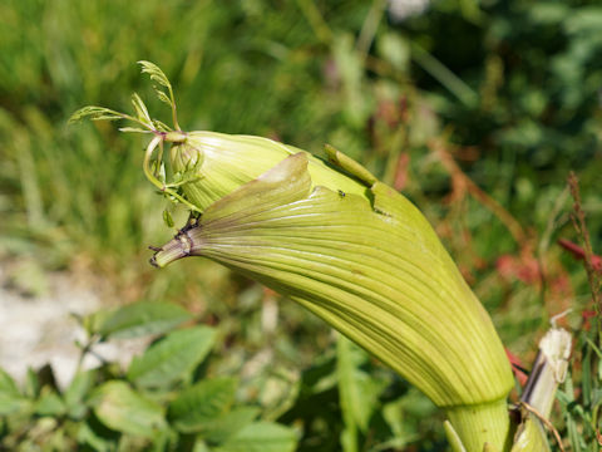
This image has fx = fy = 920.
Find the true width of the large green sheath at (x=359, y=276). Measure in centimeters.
From the image, the width of the large green sheath at (x=359, y=276) is estimated at 4.1 cm.
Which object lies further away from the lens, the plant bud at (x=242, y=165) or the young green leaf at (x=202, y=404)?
Given the plant bud at (x=242, y=165) and the young green leaf at (x=202, y=404), the farther one from the lens is the young green leaf.
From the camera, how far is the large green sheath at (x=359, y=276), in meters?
Along the camera's viewing axis, the large green sheath at (x=359, y=276) is 0.257 m out.
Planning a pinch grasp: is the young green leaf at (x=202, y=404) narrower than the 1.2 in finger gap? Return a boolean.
true
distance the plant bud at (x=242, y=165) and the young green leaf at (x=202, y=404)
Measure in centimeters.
Straight-line distance, the plant bud at (x=242, y=165) to the young green leaf at (x=202, y=404): 13.8 cm.
